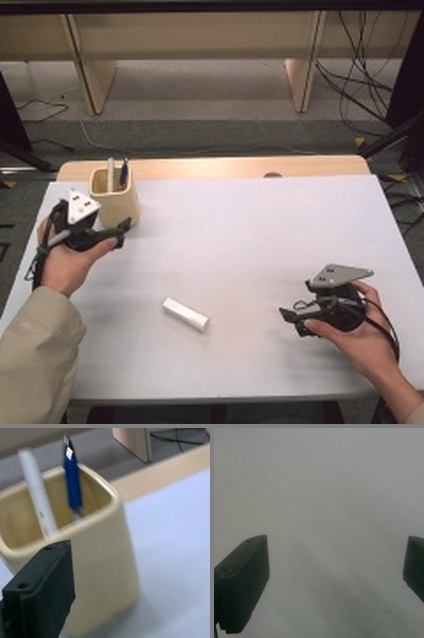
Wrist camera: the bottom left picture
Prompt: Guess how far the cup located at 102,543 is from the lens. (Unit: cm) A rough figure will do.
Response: Around 17 centimeters

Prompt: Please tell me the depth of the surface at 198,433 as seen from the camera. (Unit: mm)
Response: Around 1882 millimeters

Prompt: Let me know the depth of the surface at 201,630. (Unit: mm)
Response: Around 203 millimeters

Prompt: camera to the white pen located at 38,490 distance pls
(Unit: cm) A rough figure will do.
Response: Around 19 centimeters

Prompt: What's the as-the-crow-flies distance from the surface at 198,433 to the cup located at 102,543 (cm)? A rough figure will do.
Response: Around 200 centimeters

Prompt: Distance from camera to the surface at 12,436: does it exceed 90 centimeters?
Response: Yes

